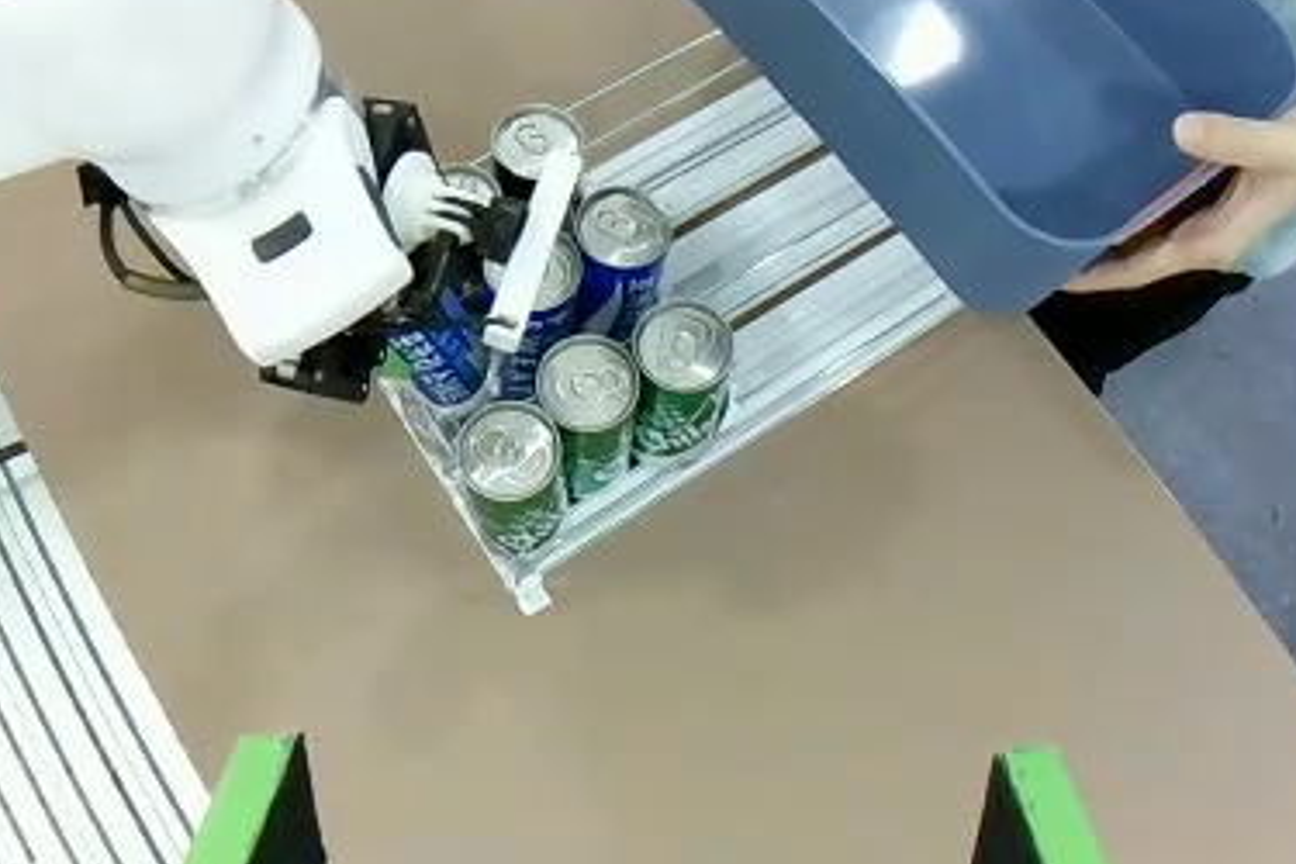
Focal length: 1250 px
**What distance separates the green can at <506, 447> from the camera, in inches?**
around 24 inches

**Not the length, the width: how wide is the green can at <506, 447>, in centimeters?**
around 5 centimeters

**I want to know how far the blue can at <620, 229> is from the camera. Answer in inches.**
around 25 inches

